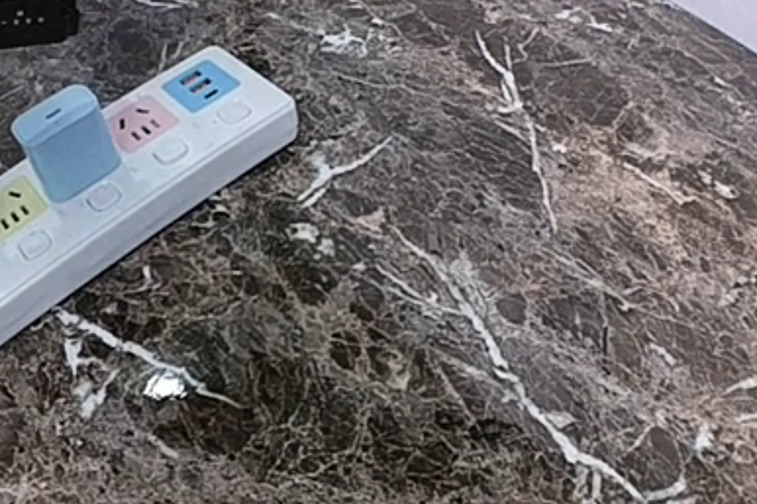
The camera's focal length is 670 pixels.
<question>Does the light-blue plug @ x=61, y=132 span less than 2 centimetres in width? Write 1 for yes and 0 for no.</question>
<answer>0</answer>
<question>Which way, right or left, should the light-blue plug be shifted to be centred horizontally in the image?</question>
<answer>Right.</answer>
